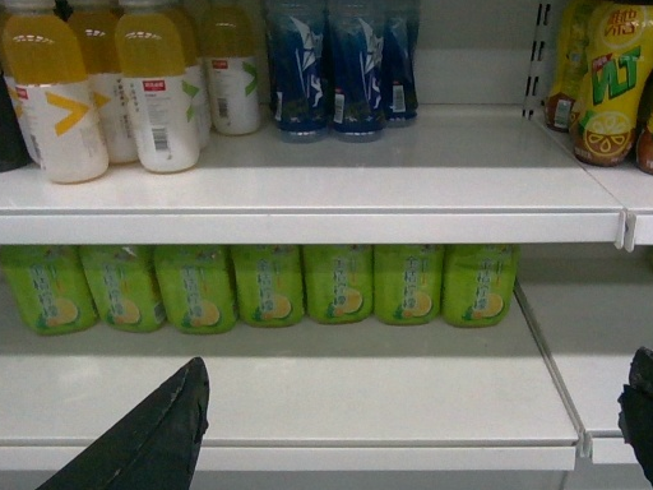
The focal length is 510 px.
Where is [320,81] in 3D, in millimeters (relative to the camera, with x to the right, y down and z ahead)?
(-6, -208, 658)

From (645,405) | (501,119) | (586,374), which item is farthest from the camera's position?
(501,119)

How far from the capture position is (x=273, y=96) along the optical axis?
0.693 m

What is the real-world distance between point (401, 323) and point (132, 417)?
676 millimetres

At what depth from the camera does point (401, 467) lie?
58.4 cm

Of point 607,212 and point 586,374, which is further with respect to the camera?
point 586,374

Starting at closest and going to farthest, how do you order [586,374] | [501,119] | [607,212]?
[607,212] < [586,374] < [501,119]

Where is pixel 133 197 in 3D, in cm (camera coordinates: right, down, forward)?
(-19.2, -4.8, 53.0)

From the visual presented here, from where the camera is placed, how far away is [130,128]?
1.956 ft

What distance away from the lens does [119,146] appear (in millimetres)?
596

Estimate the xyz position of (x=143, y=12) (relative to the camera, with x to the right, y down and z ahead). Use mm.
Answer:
(-177, -227, 518)

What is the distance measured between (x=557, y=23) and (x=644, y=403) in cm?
75.0

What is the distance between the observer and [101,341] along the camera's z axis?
0.748 metres

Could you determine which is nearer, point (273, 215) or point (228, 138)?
point (273, 215)

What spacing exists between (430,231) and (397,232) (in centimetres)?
3.2

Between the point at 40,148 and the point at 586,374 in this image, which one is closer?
the point at 40,148

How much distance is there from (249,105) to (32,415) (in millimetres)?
467

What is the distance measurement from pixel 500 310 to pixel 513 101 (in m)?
0.321

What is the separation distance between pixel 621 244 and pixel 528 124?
1.032 feet

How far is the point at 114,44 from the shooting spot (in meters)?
0.556

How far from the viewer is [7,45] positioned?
51.0cm

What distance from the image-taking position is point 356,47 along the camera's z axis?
0.617 metres

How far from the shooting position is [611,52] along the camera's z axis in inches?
20.45
